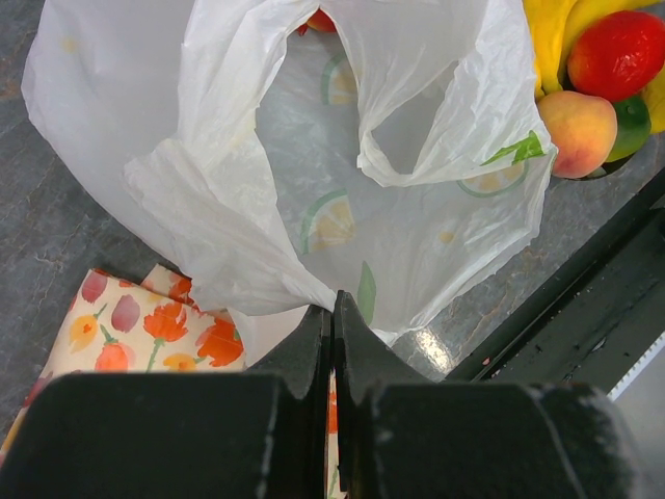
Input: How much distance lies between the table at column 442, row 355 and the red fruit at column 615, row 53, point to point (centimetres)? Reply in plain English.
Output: Approximately 31.3 cm.
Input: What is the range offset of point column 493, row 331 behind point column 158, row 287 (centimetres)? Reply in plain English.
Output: Something like 9.3 cm.
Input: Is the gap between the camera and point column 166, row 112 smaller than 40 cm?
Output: yes
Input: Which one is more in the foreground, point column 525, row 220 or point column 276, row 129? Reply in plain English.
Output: Point column 525, row 220 is the nearer one.
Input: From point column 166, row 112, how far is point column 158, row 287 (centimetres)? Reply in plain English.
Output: Around 14.3 cm, point to point.
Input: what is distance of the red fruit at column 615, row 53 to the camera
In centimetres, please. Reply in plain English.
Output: I'd say 34.8 cm.
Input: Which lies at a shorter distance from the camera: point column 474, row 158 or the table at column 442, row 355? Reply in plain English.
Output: Point column 474, row 158 is nearer.
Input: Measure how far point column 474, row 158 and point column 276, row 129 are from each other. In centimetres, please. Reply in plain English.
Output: The distance is about 18.0 cm.
